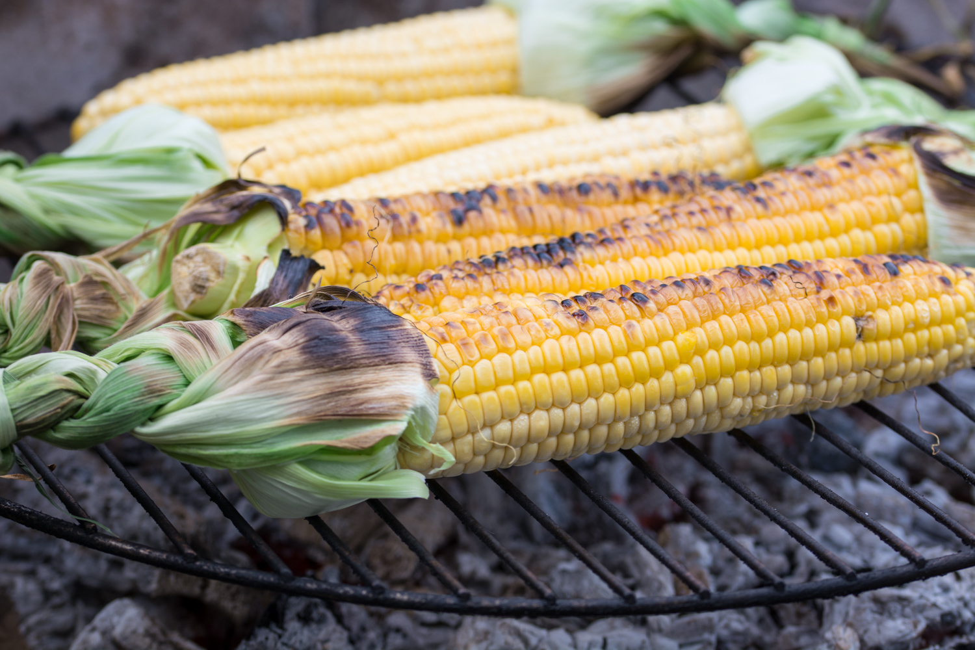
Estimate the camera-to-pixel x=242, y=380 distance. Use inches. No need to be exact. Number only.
10
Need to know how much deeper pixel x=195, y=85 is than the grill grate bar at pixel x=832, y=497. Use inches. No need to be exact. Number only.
5
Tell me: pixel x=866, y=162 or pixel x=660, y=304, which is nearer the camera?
pixel x=660, y=304
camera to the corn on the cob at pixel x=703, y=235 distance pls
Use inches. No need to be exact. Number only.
12
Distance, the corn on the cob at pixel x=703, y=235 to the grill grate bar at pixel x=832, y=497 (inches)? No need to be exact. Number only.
3
